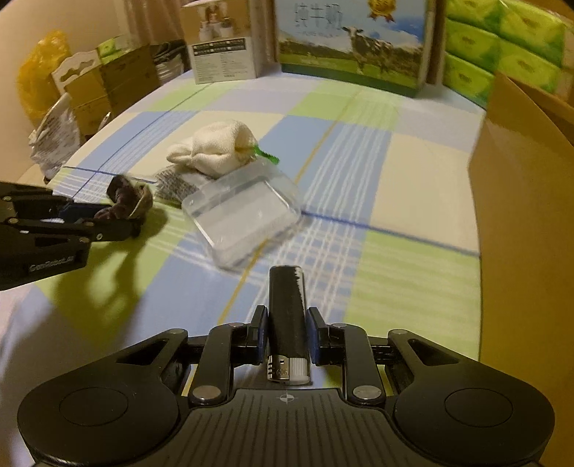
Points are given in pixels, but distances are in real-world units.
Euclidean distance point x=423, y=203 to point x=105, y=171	39.9 centimeters
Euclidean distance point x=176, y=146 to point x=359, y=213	18.2 centimeters
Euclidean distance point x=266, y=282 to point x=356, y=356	12.6 centimeters
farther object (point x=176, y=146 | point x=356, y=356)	point x=176, y=146
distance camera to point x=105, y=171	32.2 centimeters
